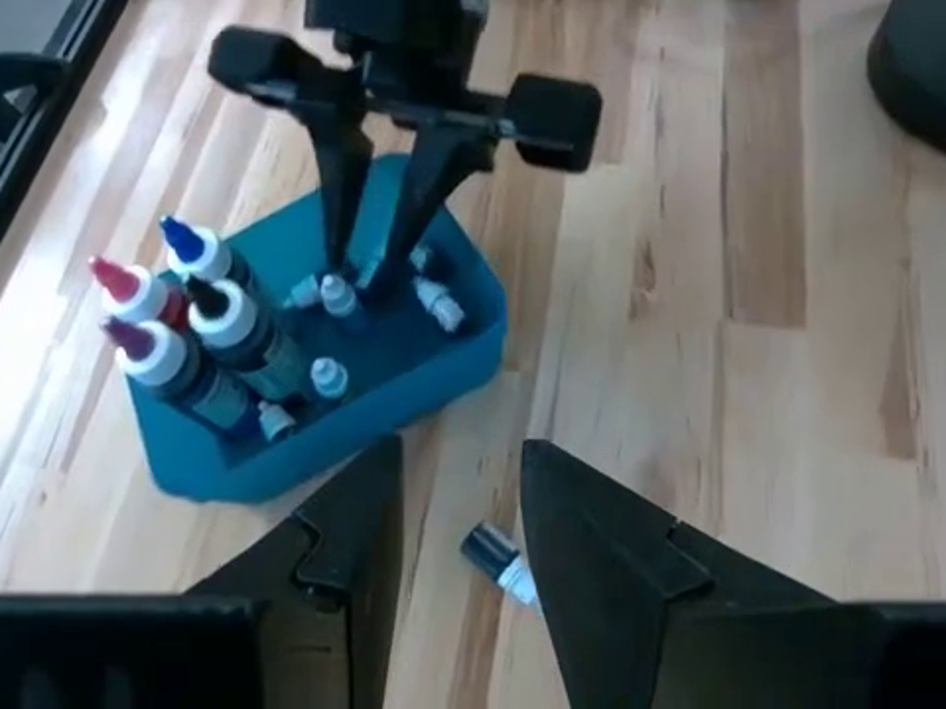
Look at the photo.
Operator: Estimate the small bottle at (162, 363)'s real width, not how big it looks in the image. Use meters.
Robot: 0.030 meters
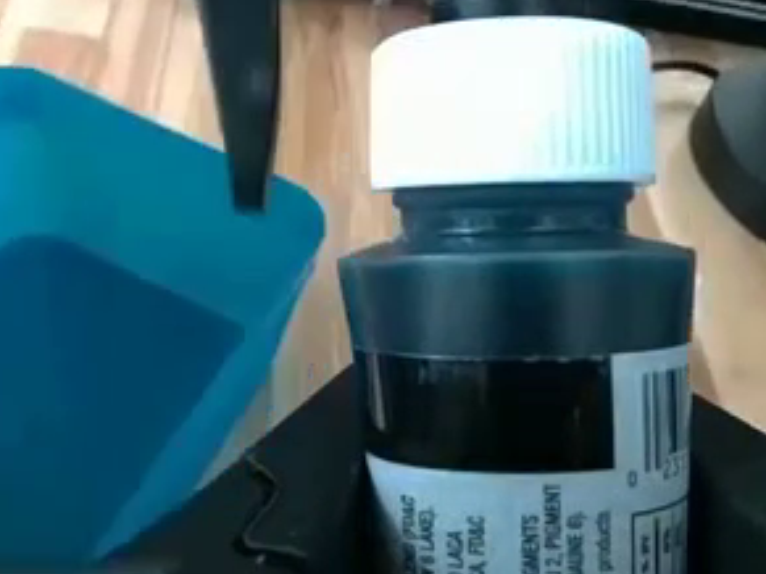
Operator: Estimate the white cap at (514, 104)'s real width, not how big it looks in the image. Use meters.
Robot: 0.014 meters
